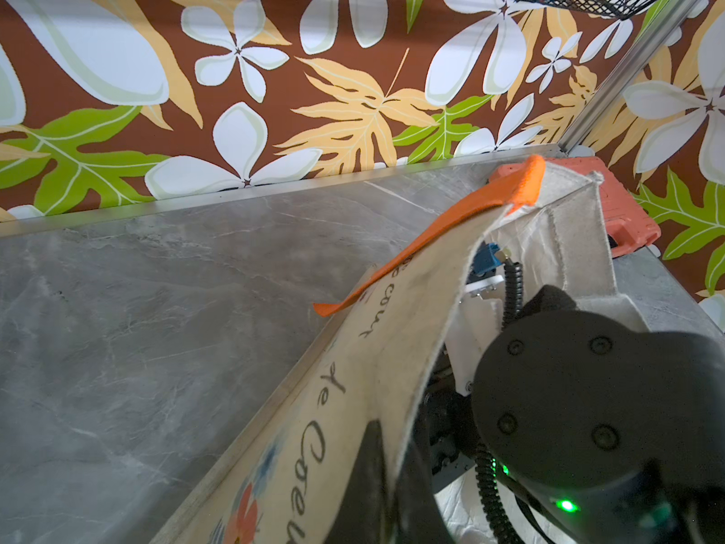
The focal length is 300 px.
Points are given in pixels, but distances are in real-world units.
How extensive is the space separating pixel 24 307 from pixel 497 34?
0.630m

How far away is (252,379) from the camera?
32.0 cm

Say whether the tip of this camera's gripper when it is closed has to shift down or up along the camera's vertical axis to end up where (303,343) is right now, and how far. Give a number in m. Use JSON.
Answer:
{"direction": "down", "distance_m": 0.025}

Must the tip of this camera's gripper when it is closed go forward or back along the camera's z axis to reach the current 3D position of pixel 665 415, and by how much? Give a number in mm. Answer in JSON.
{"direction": "back", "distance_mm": 24}

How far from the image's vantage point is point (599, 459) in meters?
0.074

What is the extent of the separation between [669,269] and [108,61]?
938 mm

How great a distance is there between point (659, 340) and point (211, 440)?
0.329m

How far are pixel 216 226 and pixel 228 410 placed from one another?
209mm

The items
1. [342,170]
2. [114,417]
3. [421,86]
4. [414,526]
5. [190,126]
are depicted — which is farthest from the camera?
[342,170]

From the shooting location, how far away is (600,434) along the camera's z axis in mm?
77

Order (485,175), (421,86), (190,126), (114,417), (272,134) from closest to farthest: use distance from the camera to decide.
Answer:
1. (114,417)
2. (190,126)
3. (272,134)
4. (421,86)
5. (485,175)

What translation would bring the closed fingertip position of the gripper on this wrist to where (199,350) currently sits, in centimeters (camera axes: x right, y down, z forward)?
(-17.2, 2.5, 23.0)

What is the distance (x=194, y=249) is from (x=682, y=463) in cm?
42.1

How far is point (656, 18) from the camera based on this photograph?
50.2cm

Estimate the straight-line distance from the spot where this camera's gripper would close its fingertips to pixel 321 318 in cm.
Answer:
27.4

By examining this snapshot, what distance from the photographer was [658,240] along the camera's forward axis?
59.5 centimetres

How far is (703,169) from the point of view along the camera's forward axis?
1.664 feet

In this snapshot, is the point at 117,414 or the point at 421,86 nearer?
the point at 117,414

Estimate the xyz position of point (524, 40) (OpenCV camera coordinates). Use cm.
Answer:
(24.7, -33.0, 44.1)

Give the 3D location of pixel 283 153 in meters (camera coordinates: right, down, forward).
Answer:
(-0.111, -0.160, 0.445)

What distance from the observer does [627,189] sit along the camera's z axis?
0.624 m

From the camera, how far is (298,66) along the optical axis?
357mm

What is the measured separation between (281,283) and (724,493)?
36.4 centimetres

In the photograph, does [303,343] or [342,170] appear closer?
[303,343]

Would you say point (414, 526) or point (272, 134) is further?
point (272, 134)

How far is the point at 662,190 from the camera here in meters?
0.570

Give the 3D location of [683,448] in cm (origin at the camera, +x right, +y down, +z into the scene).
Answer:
(7.6, 3.9, 6.7)
